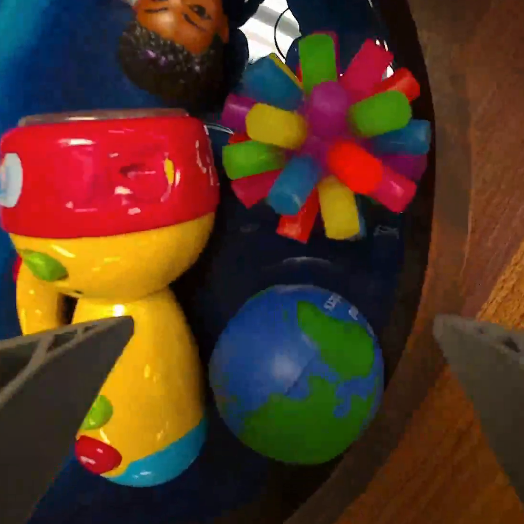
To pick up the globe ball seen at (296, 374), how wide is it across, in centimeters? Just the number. 5.8
